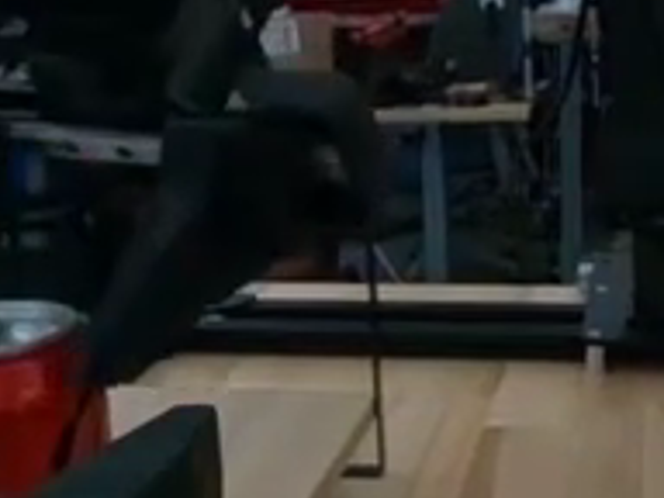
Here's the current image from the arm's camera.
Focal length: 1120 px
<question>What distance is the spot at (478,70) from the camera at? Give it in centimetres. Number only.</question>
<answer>288</answer>
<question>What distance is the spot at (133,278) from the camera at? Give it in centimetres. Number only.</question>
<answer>31</answer>
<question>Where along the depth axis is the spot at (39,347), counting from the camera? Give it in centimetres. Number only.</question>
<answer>30</answer>
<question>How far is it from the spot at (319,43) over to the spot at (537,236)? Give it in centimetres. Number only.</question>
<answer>104</answer>
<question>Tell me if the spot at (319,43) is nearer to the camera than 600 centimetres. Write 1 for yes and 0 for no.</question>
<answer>1</answer>
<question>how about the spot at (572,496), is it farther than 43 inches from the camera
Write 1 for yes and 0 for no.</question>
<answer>0</answer>
